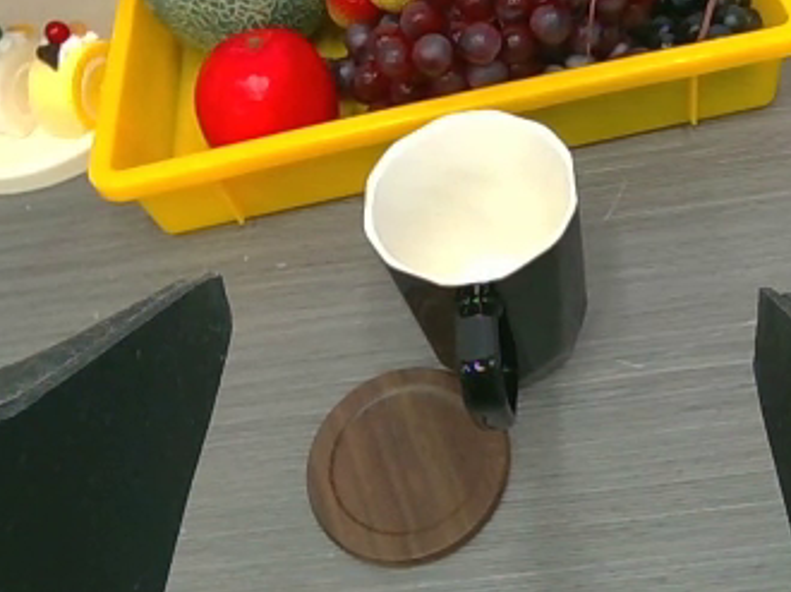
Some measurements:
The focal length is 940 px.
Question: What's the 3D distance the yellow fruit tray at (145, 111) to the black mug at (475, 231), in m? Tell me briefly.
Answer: Somewhere around 0.25 m.

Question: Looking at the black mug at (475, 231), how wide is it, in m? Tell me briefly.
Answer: Looks like 0.07 m.

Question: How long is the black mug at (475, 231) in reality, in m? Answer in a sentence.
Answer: It comes to about 0.12 m.

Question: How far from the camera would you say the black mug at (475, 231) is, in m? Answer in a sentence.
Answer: The depth is 0.38 m.

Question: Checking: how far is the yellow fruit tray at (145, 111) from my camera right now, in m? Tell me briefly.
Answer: Estimated at 0.53 m.

